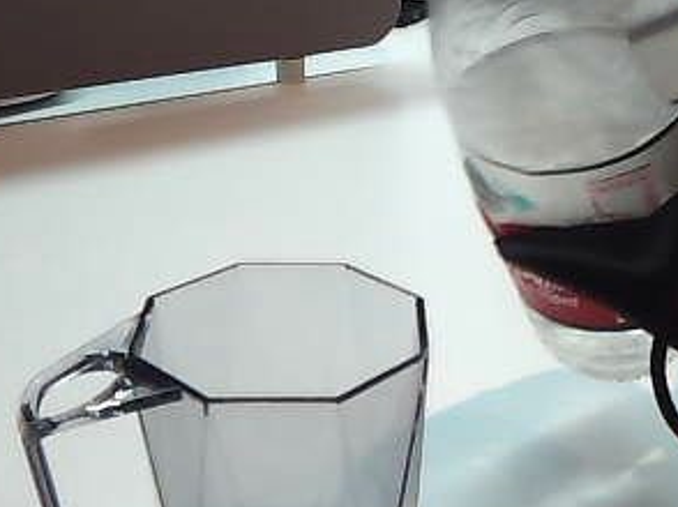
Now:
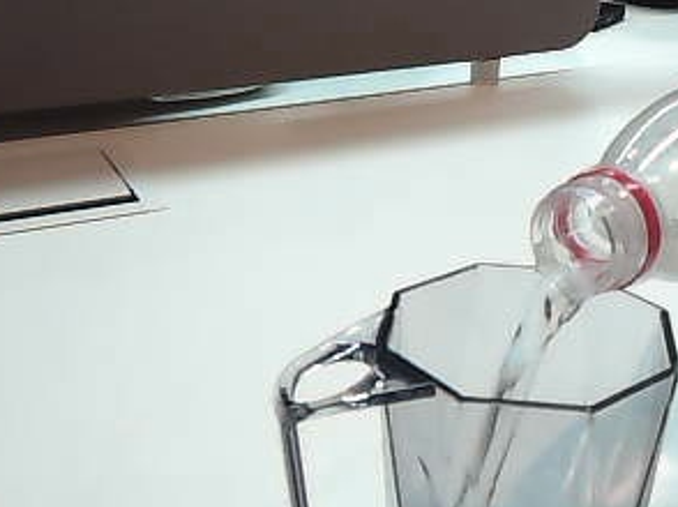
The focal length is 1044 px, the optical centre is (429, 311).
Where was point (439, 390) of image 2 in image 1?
[185, 394]
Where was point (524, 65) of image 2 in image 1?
[330, 63]
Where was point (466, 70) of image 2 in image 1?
[271, 69]
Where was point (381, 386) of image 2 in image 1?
[127, 393]
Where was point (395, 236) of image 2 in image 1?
[194, 240]
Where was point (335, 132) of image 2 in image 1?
[134, 138]
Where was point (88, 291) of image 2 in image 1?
out of view
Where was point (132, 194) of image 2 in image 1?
out of view
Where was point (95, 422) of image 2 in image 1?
out of view
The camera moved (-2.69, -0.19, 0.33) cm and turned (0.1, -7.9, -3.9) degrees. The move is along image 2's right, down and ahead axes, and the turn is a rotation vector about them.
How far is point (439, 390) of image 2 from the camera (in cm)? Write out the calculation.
In image 1: (185, 394)
Lens distortion: small
Without the rotation = (185, 394) rotated by (-0.1, 7.9, 3.9) degrees = (328, 382)
Disparity in x = 328 - 439 = -111 px
Pixels from centre = 328 - 429 = -101 px
Depth = (focal length * move right - pixels from centre * move ahead) / disparity = (1044 * (-2.69) - (-101) * 0.33) / (-111) = (-2808.36 - (-33.33)) / (-111) = -2775.03 / (-111) = 25.0 cm
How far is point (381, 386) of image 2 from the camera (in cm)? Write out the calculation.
In image 1: (127, 393)
Lens distortion: small
Without the rotation = (127, 393) rotated by (-0.1, 7.9, 3.9) degrees = (273, 377)
Disparity in x = 273 - 381 = -108 px
Pixels from centre = 273 - 429 = -156 px
Depth = (focal length * move right - pixels from centre * move ahead) / disparity = (1044 * (-2.69) - (-156) * 0.33) / (-108) = (-2808.36 - (-51.48)) / (-108) = -2756.88 / (-108) = 25.5 cm
